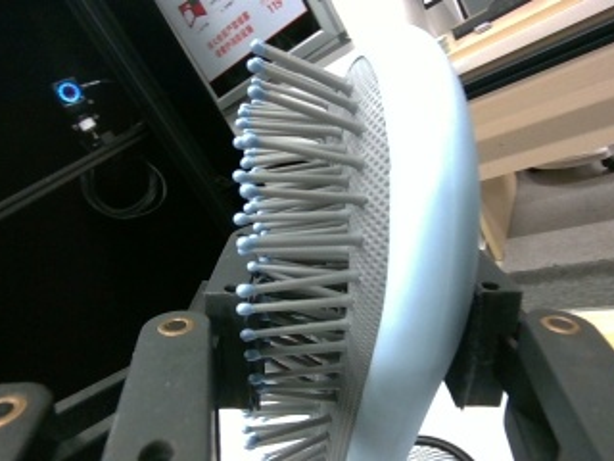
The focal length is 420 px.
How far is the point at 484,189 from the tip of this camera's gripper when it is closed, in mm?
1501

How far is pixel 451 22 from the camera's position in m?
1.679

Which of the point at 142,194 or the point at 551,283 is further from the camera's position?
the point at 142,194

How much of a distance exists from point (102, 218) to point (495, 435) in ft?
4.355

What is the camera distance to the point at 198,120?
4.596 feet

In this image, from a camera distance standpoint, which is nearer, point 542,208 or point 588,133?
point 588,133

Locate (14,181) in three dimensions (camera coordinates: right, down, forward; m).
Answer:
(-0.825, -0.138, 1.168)

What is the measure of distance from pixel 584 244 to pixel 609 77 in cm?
53.4

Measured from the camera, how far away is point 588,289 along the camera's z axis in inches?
46.62

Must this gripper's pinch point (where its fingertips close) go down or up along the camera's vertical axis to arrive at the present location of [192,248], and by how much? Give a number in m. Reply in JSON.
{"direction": "down", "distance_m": 0.061}

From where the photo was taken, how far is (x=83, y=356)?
1.252m

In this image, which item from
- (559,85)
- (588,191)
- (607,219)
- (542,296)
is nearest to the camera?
(559,85)

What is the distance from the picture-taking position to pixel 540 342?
7.1 centimetres

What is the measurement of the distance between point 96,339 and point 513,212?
1.593 metres

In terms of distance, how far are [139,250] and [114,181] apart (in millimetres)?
245

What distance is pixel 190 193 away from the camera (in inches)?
60.94

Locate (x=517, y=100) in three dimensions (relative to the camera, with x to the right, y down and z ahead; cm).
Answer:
(59.0, -36.4, 116.5)

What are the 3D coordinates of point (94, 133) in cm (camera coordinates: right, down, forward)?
(-68.0, -31.1, 133.2)

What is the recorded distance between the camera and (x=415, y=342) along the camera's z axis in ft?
0.235

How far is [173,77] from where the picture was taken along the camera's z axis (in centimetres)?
135.8

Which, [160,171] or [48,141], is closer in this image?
[48,141]

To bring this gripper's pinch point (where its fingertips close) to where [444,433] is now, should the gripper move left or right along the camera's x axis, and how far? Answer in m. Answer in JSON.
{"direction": "right", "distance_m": 0.104}

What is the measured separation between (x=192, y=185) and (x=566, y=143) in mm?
1189

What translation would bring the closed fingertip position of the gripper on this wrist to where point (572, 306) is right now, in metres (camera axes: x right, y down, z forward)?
(0.740, 0.208, 1.054)

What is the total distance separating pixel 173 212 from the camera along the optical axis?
1.506 m

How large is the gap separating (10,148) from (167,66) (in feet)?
1.710

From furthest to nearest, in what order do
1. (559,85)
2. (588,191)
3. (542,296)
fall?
(588,191), (542,296), (559,85)
